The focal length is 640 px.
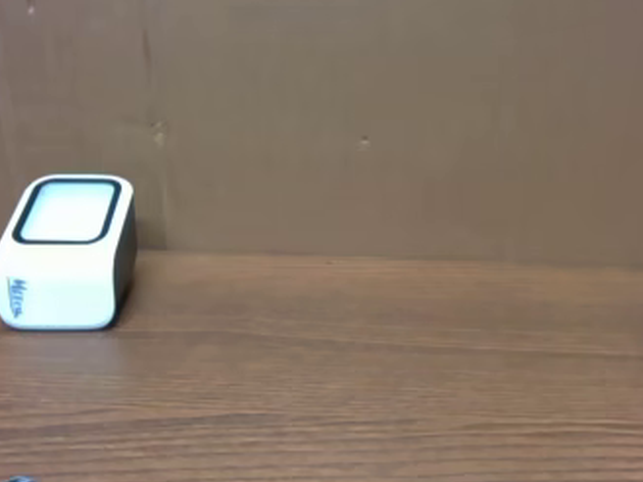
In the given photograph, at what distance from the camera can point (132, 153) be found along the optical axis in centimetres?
61.8

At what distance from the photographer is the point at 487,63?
0.569m

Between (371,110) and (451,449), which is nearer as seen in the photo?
(451,449)

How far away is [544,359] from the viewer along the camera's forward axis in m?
0.466

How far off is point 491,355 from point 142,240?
367mm

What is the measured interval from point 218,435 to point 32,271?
203 millimetres

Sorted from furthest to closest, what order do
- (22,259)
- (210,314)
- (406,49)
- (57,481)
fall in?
(406,49) → (210,314) → (22,259) → (57,481)

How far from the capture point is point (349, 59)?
574 millimetres

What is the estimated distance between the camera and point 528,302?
1.811 feet

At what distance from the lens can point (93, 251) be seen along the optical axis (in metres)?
0.489

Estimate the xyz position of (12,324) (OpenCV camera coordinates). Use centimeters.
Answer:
(-23.6, 6.4, 49.2)

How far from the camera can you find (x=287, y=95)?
0.589 m

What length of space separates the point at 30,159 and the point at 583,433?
0.541 meters

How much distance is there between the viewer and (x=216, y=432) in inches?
15.22

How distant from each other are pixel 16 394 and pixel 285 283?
24.3cm

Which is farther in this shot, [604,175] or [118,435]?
[604,175]

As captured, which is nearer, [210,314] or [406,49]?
[210,314]

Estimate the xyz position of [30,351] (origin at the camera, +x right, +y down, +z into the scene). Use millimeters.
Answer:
(-212, 82, 469)

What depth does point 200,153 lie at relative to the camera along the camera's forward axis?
614mm

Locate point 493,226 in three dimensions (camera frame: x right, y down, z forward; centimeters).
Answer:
(17.0, -1.4, 62.5)

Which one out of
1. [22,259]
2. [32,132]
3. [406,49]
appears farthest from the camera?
[32,132]

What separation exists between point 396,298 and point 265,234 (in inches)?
6.26

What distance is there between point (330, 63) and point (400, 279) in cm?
20.5
